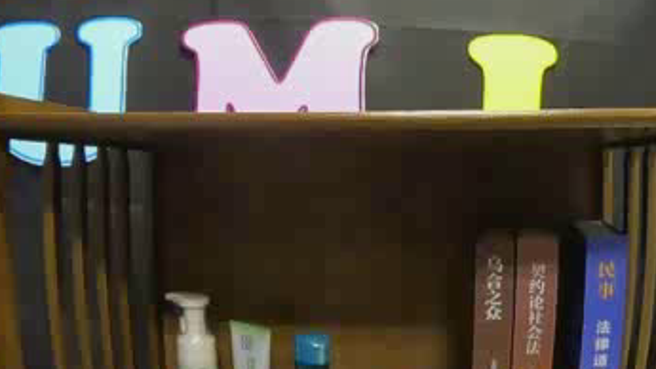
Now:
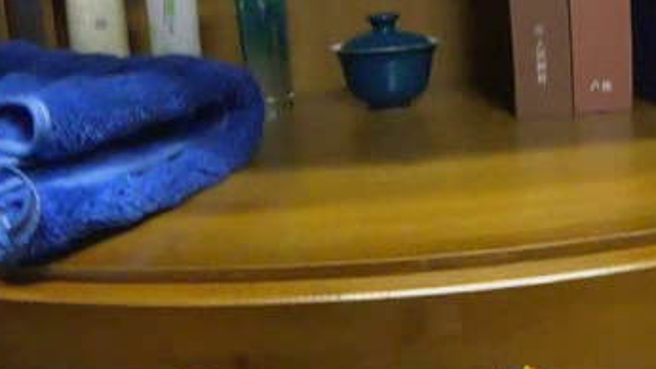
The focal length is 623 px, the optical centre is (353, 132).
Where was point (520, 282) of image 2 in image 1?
out of view
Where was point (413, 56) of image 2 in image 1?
out of view
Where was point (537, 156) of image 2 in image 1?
out of view
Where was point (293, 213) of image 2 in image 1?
out of view
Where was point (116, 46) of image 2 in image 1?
out of view
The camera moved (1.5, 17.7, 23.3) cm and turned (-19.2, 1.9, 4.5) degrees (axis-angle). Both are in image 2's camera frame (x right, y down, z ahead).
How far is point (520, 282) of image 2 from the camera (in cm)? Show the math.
Match in image 1: out of view, so can't triangulate
Depth by eye ≈ 17.0 cm
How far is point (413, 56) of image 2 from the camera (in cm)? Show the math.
Match in image 1: out of view, so can't triangulate
Depth by eye ≈ 39.8 cm
